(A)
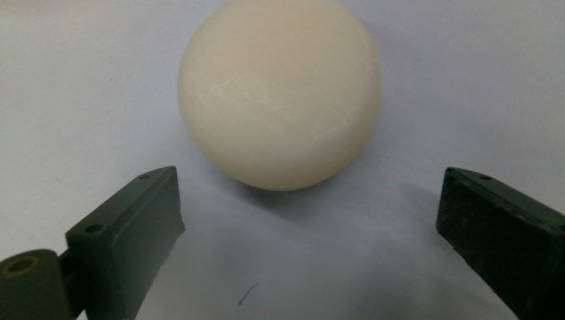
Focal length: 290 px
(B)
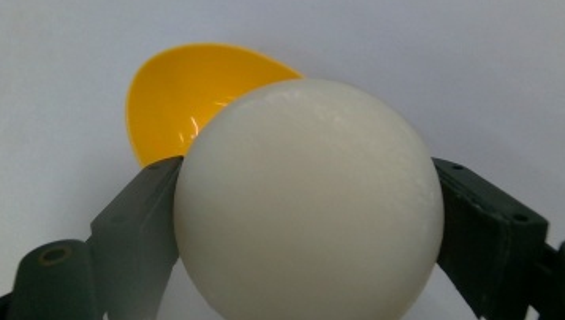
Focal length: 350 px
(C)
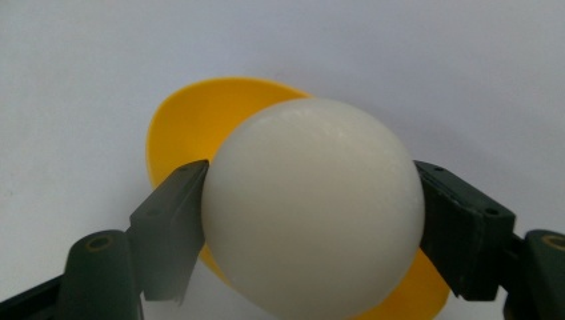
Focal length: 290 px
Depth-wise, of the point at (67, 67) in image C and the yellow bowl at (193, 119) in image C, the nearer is the yellow bowl at (193, 119) in image C.
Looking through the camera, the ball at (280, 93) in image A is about eight centimetres away.
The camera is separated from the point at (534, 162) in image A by eleven centimetres.
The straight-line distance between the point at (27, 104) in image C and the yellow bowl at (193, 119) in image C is sixteen centimetres.
